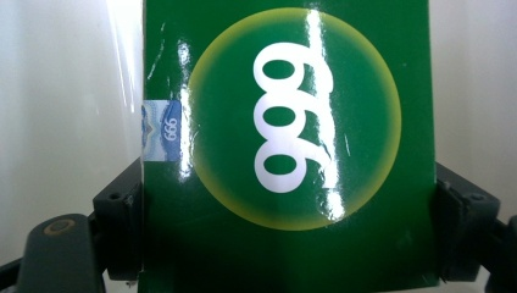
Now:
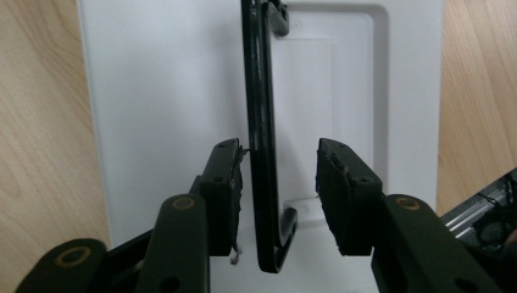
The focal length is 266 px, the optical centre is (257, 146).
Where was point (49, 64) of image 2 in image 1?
out of view
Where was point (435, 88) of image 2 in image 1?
out of view
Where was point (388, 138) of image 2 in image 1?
out of view
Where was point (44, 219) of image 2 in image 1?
out of view
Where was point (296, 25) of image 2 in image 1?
out of view
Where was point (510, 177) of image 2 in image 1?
out of view
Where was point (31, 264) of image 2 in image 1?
out of view
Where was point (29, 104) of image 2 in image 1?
out of view
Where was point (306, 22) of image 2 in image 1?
out of view
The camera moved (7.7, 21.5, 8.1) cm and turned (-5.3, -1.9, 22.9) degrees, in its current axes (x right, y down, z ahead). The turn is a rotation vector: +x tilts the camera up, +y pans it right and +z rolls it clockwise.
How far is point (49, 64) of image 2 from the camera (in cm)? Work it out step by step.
Same point in image 1: out of view, so can't triangulate
Estimated depth ≈ 13.1 cm
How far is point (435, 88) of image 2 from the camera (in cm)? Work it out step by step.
Same point in image 1: out of view, so can't triangulate
Estimated depth ≈ 14.3 cm
